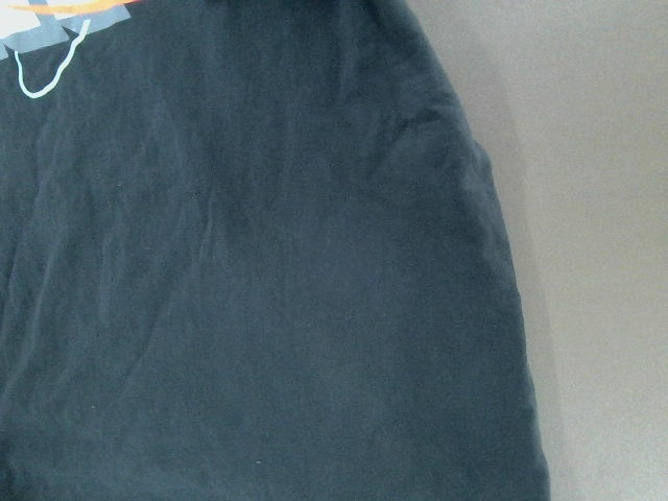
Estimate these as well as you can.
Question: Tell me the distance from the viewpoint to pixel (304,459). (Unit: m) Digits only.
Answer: 0.293

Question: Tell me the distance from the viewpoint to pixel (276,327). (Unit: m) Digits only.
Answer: 0.289

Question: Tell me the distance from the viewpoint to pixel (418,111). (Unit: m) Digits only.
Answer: 0.241

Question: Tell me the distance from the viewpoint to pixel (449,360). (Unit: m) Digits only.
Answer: 0.260

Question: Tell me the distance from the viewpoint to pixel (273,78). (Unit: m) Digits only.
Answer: 0.267

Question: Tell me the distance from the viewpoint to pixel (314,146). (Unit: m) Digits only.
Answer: 0.266

